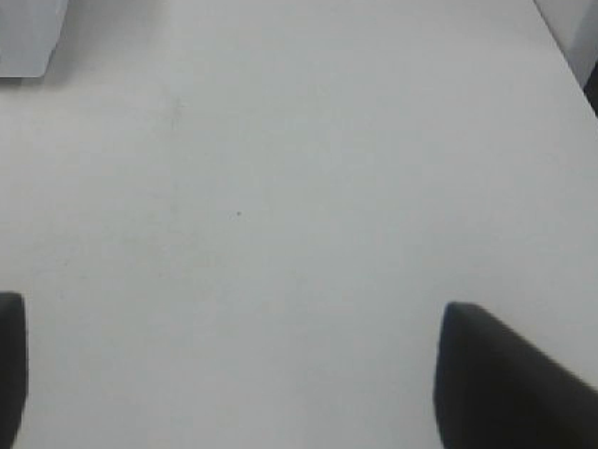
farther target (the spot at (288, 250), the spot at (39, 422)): the spot at (288, 250)
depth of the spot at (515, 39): 0.580 m
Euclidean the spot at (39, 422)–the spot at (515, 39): 0.448 m
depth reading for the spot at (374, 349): 0.394 m
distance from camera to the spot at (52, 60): 0.520 m
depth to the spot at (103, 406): 0.362 m
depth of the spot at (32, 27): 0.456 m
